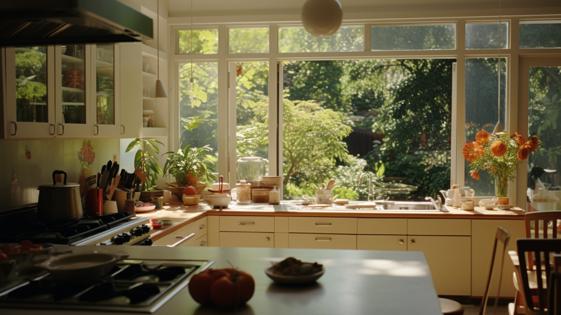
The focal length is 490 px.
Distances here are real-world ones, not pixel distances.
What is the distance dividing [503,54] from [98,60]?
340 centimetres

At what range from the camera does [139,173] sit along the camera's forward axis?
153 inches

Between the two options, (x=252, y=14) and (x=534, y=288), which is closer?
(x=534, y=288)

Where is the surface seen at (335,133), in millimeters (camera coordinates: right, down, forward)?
(1083, -464, 9523)

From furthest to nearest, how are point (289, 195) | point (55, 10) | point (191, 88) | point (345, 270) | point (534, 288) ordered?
point (289, 195) > point (191, 88) > point (534, 288) > point (345, 270) > point (55, 10)

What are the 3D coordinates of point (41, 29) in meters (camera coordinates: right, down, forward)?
(-0.84, -0.45, 1.71)

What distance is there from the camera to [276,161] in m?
4.68

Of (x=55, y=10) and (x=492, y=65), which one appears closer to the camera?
(x=55, y=10)

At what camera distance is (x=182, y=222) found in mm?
3426

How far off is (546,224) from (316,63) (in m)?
7.22

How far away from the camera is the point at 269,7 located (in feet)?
14.9

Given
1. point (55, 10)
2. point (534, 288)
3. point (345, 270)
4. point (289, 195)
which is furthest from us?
point (289, 195)

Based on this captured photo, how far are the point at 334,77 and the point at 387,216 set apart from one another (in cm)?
626

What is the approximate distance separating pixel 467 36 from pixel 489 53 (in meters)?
0.25

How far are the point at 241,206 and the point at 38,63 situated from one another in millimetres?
2176

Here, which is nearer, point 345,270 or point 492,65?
point 345,270

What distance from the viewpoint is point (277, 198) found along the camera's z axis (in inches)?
173

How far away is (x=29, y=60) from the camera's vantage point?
8.13 ft

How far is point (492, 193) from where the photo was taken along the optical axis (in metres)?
4.43

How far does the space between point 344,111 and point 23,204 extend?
297 inches

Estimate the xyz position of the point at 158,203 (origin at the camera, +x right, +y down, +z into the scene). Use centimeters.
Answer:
(-101, 38, 402)

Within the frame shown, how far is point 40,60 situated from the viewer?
256cm

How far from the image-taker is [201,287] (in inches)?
50.9
